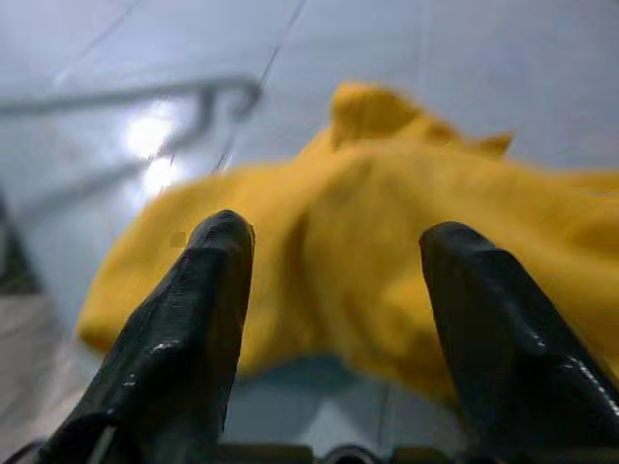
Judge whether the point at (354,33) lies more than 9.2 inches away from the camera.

yep

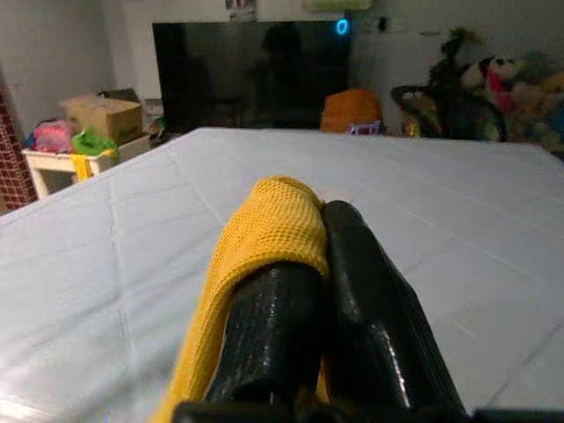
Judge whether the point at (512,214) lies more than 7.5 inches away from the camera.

yep

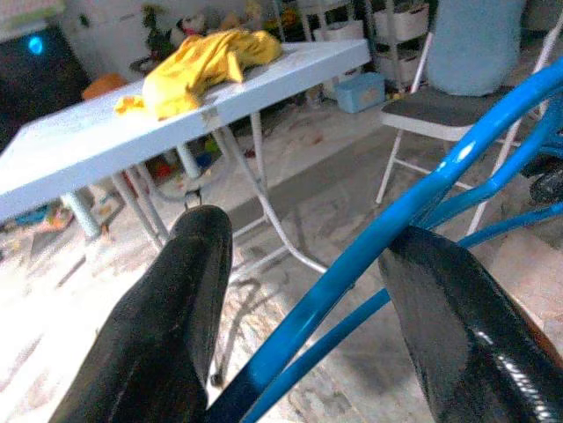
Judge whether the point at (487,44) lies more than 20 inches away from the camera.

yep

